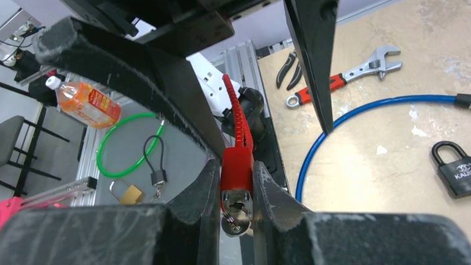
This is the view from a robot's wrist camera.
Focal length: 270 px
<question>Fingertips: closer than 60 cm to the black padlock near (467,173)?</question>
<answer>Yes.</answer>
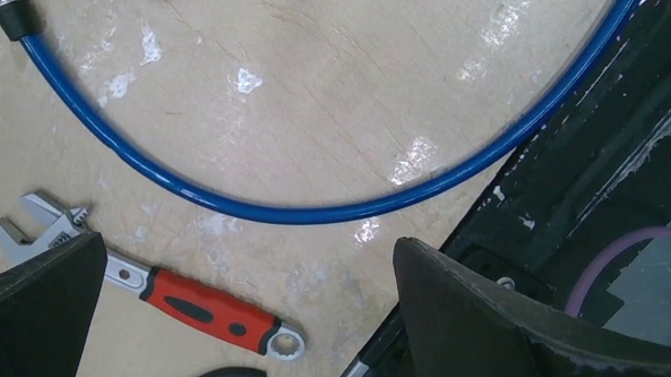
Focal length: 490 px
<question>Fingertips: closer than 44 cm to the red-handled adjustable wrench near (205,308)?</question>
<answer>Yes.</answer>
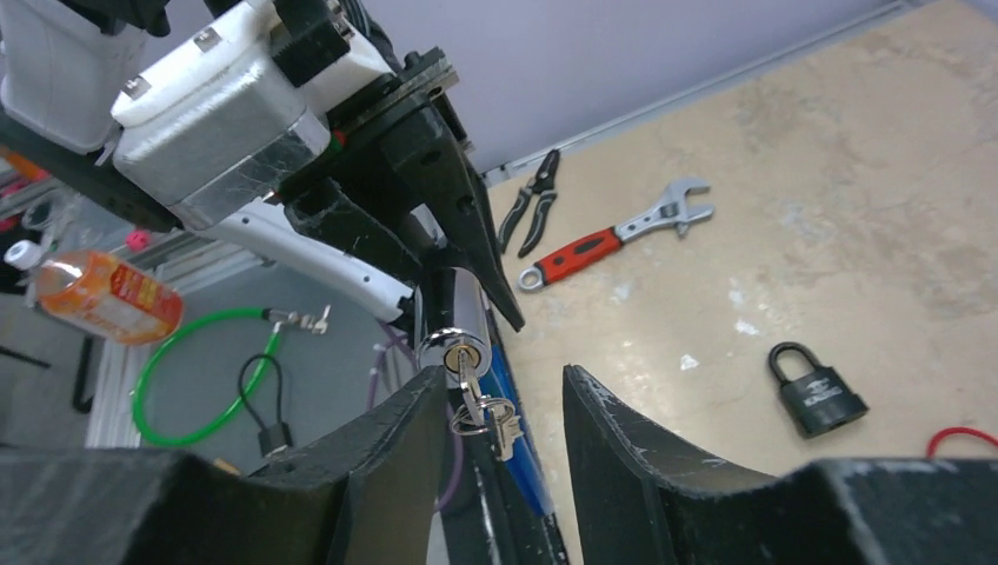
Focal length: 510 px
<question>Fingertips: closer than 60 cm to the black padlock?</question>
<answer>Yes.</answer>
